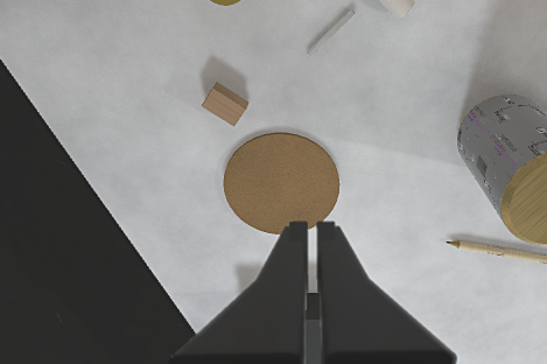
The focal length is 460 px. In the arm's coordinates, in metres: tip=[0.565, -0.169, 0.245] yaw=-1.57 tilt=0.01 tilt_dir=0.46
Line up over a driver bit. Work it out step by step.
Driver bit: at (330, 33)
Going straight down, the gripper lands at: (312, 45)
Error right in the picture ~ 0.014 m
Error up in the picture ~ 0.010 m
Picture right, in the arm's axes = (cos(yaw), sin(yaw)) = (cos(-1.57), sin(-1.57)) = (0.001, -1.000)
Picture up, in the arm's axes = (-sin(yaw), cos(yaw)) = (1.000, 0.001)
Move = error right * picture right + error up * picture up = 0.014 * (0.001, -1.000) + 0.010 * (1.000, 0.001) = (0.010, -0.014) m
New position = tip + move = (0.565, -0.169) + (0.010, -0.014) = (0.575, -0.183) m
Distance to move = sqrt(0.010**2 + (-0.014)**2) = 0.017 m
Lined up already (within 0.02 m)? 0.017 < 0.02, so yes
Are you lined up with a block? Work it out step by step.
Block: at (225, 104)
Going straight down, the gripper lands at: (312, 45)
Error right in the picture ~ -0.069 m
Error up in the picture ~ -0.043 m
Picture right, in the arm's axes = (cos(yaw), sin(yaw)) = (cos(-1.57), sin(-1.57)) = (0.001, -1.000)
Picture up, in the arm's axes = (-sin(yaw), cos(yaw)) = (1.000, 0.001)
Move = error right * picture right + error up * picture up = -0.069 * (0.001, -1.000) + (-0.043) * (1.000, 0.001) = (-0.043, 0.069) m
New position = tip + move = (0.565, -0.169) + (-0.043, 0.069) = (0.522, -0.100) m
Distance to move = sqrt((-0.043)**2 + 0.069**2) = 0.081 m
Lined up (within 0.02 m)? 0.081 >= 0.02, so no
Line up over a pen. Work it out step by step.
Pen: at (507, 252)
Going straight down, the gripper lands at: (312, 45)
Error right in the picture ~ 0.187 m
Error up in the picture ~ -0.199 m
Picture right, in the arm's axes = (cos(yaw), sin(yaw)) = (cos(-1.57), sin(-1.57)) = (0.001, -1.000)
Picture up, in the arm's axes = (-sin(yaw), cos(yaw)) = (1.000, 0.001)
Move = error right * picture right + error up * picture up = 0.187 * (0.001, -1.000) + (-0.199) * (1.000, 0.001) = (-0.199, -0.187) m
New position = tip + move = (0.565, -0.169) + (-0.199, -0.187) = (0.366, -0.356) m
Distance to move = sqrt((-0.199)**2 + (-0.187)**2) = 0.273 m
Lined up already (within 0.02 m)? 0.273 >= 0.02, so no
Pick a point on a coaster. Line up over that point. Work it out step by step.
Coaster: at (281, 182)
Going straight down, the gripper lands at: (312, 45)
Error right in the picture ~ -0.029 m
Error up in the picture ~ -0.121 m
Picture right, in the arm's axes = (cos(yaw), sin(yaw)) = (cos(-1.57), sin(-1.57)) = (0.001, -1.000)
Picture up, in the arm's axes = (-sin(yaw), cos(yaw)) = (1.000, 0.001)
Move = error right * picture right + error up * picture up = -0.029 * (0.001, -1.000) + (-0.121) * (1.000, 0.001) = (-0.121, 0.029) m
New position = tip + move = (0.565, -0.169) + (-0.121, 0.029) = (0.444, -0.140) m
Distance to move = sqrt((-0.121)**2 + 0.029**2) = 0.124 m
Lined up already (within 0.02 m)? 0.124 >= 0.02, so no
